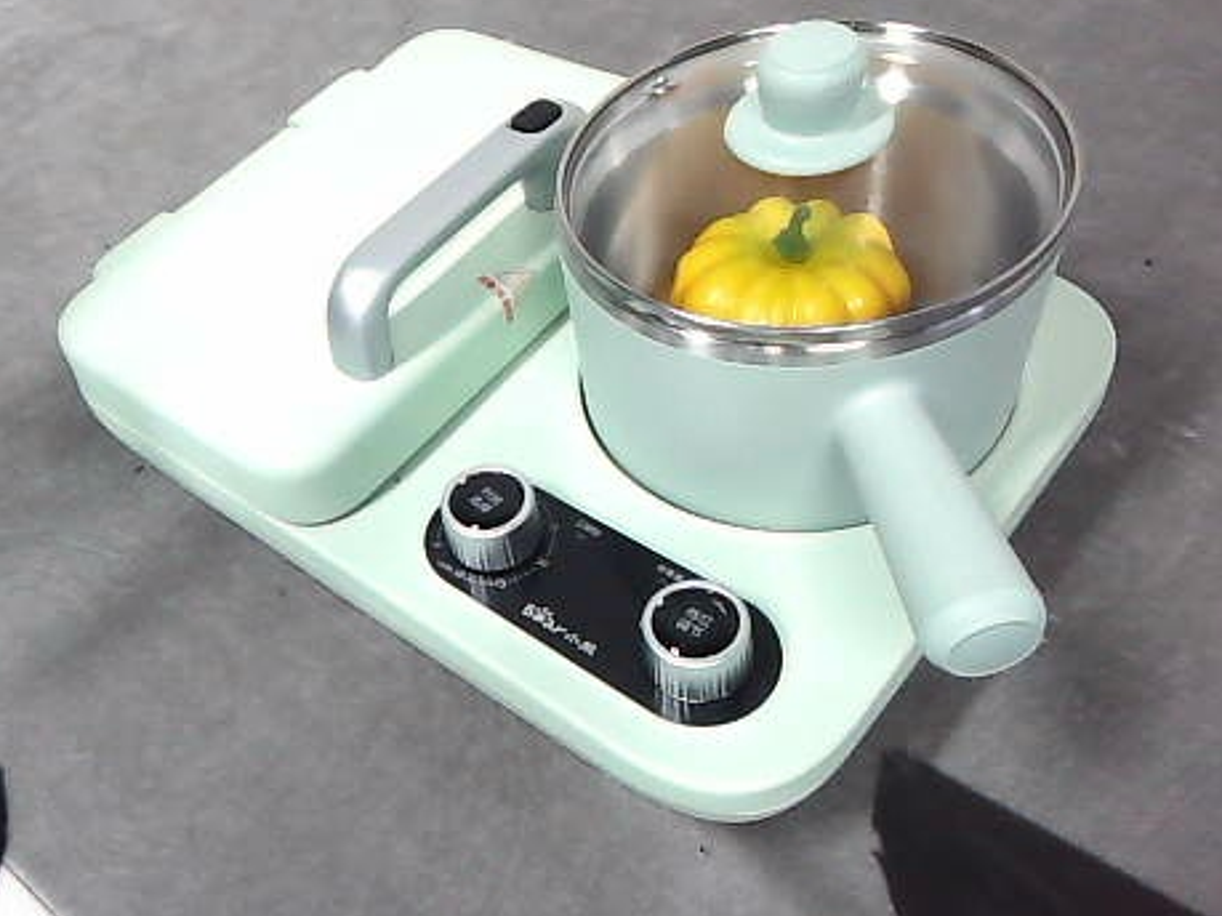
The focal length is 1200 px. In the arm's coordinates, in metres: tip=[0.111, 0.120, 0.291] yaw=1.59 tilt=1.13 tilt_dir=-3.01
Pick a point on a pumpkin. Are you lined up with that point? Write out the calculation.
Pumpkin: pixel (789, 262)
Where the gripper would land if it went straight down: below the image
Offset right in the image ≈ 0.084 m
Offset up in the image ≈ 0.277 m
Image right, in the arm's axes = (cos(yaw), sin(yaw)) = (cos(1.59), sin(1.59)) = (-0.019, 1.000)
Image up, in the arm's axes = (-sin(yaw), cos(yaw)) = (-1.000, -0.019)
Move = offset right × image right + offset up × image up = 0.084 × (-0.019, 1.000) + 0.277 × (-1.000, -0.019) = (-0.279, 0.079) m
New position = tip + move = (0.111, 0.120) + (-0.279, 0.079) = (-0.168, 0.199) m
Length of the move = √((-0.279)² + 0.079²) = 0.290 m
Lined up (within 0.02 m)? 0.290 ≥ 0.02, so no
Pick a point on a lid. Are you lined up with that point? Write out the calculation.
Lid: pixel (818, 142)
Where the gripper would land if it went straight down: below the image
Offset right in the image ≈ 0.089 m
Offset up in the image ≈ 0.256 m
Image right, in the arm's axes = (cos(yaw), sin(yaw)) = (cos(1.59), sin(1.59)) = (-0.019, 1.000)
Image up, in the arm's axes = (-sin(yaw), cos(yaw)) = (-1.000, -0.019)
Move = offset right × image right + offset up × image up = 0.089 × (-0.019, 1.000) + 0.256 × (-1.000, -0.019) = (-0.258, 0.084) m
New position = tip + move = (0.111, 0.120) + (-0.258, 0.084) = (-0.147, 0.204) m
Length of the move = √((-0.258)² + 0.084²) = 0.271 m
Lined up (within 0.02 m)? 0.271 ≥ 0.02, so no
